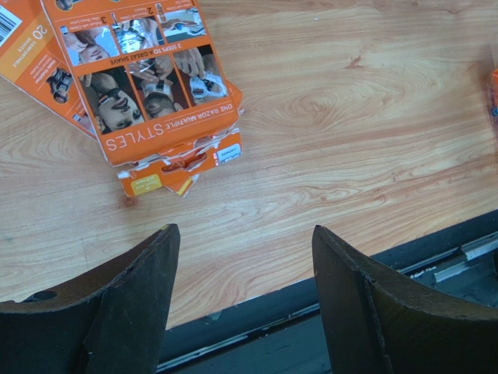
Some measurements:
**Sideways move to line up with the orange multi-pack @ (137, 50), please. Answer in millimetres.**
left by 75 millimeters

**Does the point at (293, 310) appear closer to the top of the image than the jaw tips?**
no

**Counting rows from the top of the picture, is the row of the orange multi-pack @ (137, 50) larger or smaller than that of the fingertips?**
smaller

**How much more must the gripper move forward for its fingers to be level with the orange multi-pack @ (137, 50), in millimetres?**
approximately 136 millimeters

